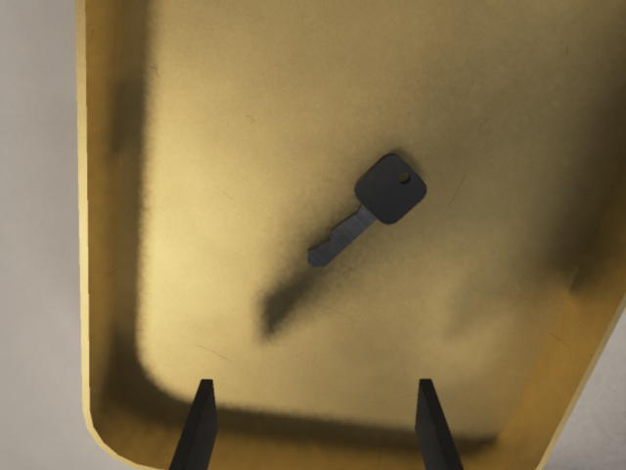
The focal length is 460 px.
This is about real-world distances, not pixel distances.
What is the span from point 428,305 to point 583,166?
71 mm

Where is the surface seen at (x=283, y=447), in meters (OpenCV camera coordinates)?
(-0.012, 0.089, 0.191)

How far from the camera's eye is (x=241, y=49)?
0.453 ft

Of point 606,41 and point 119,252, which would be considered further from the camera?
point 119,252

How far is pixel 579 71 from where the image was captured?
142mm

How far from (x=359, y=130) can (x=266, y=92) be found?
32 millimetres

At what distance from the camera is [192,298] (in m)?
0.17

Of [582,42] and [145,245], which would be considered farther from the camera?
[145,245]

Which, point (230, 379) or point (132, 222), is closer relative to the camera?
point (132, 222)

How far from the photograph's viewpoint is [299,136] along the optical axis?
148 millimetres

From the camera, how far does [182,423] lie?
0.633 ft

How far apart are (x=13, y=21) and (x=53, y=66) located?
1.6 centimetres

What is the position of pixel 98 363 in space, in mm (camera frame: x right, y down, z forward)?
(-76, 46, 162)

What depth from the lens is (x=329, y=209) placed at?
15.8 cm

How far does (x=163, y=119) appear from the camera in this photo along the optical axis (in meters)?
0.15

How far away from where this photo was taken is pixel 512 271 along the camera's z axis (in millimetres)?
169
